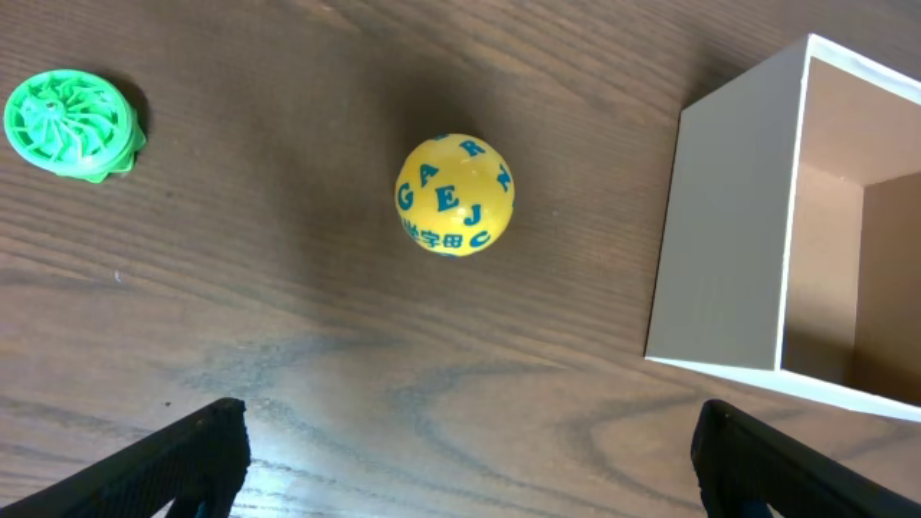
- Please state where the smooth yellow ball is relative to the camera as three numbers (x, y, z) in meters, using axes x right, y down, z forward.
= (-0.004, -0.036, 0.229)
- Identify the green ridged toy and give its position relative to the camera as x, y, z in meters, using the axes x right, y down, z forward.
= (-0.188, -0.063, 0.223)
